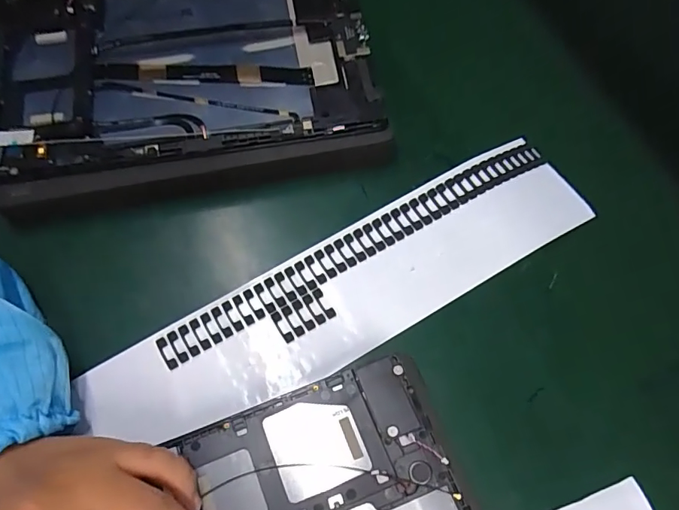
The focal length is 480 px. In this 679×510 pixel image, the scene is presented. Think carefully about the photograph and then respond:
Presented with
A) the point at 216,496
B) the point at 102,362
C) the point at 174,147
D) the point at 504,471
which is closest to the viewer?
the point at 216,496

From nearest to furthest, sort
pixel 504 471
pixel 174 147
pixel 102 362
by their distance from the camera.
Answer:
pixel 504 471, pixel 102 362, pixel 174 147

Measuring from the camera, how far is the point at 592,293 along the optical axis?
288mm

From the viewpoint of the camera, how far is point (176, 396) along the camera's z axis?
0.256 metres

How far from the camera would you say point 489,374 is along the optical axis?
0.858 feet

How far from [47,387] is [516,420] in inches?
9.38

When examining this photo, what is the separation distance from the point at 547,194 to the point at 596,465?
0.168m

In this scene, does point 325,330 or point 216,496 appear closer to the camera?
point 216,496

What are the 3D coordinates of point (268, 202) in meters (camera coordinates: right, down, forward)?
(-0.046, -0.032, 0.313)

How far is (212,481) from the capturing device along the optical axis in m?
0.213

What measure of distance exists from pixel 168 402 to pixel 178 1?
0.913 feet

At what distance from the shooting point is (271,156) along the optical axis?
0.989 ft

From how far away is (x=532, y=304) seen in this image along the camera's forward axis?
0.922 feet

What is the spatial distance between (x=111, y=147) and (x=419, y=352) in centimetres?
22.3

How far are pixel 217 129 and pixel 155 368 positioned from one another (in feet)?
0.495

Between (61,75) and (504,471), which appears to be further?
(61,75)

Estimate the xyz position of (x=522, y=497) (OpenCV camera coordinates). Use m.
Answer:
(0.093, 0.124, 0.234)

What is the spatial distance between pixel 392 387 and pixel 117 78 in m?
0.267

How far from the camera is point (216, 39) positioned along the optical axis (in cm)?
33.4

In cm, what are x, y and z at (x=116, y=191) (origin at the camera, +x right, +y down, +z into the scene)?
(-13.6, -3.8, 29.4)

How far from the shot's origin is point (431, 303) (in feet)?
0.920

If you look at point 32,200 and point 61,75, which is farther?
point 61,75

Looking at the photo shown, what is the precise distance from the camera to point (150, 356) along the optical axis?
0.266 metres
